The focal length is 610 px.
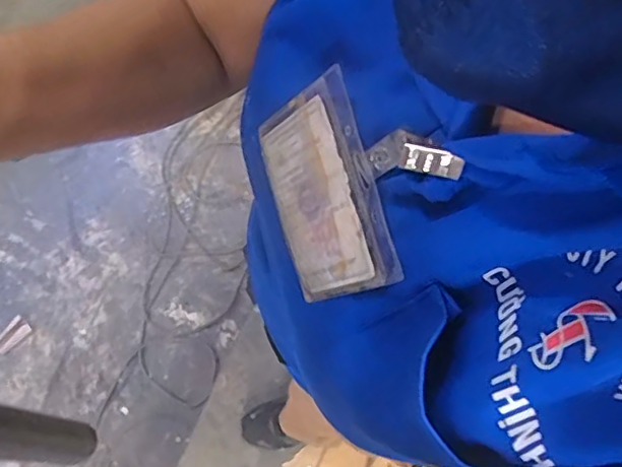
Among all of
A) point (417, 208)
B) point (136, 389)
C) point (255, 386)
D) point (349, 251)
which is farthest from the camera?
point (136, 389)

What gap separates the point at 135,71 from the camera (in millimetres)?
314

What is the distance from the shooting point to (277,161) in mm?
323

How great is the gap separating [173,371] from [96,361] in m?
0.240

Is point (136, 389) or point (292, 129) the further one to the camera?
point (136, 389)

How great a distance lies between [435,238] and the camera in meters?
0.246

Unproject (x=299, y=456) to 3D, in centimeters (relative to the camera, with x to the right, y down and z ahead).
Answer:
(-2.6, 48.8, 132.4)

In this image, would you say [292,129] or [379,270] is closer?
[379,270]

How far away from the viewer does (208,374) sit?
194.2 centimetres

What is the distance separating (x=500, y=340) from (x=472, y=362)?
0.015 m

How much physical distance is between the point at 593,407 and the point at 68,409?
198.6 cm

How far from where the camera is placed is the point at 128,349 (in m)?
1.914

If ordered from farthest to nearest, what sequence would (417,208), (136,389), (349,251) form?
(136,389), (349,251), (417,208)

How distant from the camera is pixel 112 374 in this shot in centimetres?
188.9

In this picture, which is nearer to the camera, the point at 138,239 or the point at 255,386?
the point at 255,386

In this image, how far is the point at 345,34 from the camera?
278mm

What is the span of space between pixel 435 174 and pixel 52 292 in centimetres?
195.6

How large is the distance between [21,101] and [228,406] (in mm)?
1178

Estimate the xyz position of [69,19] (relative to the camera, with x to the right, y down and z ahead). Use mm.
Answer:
(-121, -107, 303)

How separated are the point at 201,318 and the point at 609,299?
181.8cm

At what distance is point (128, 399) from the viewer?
1884 mm

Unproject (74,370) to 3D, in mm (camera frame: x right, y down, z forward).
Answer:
(-751, 434, 1925)

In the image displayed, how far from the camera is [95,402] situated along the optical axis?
1.867 m
